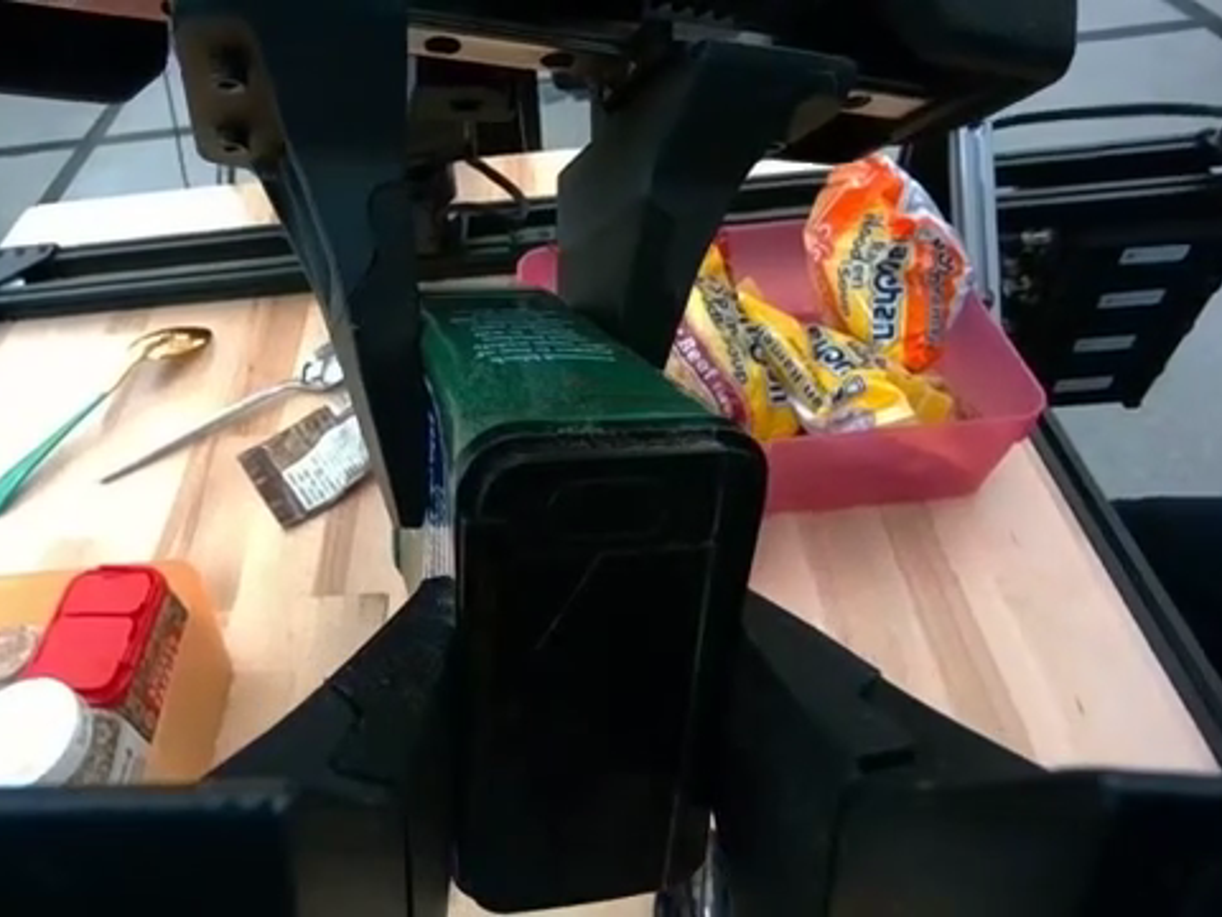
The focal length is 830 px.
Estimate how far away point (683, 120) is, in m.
0.125
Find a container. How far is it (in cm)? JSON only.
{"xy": [907, 462], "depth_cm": 41.7}
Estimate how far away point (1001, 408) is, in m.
0.420
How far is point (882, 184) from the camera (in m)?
0.448
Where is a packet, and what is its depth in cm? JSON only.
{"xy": [889, 268], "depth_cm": 44.9}
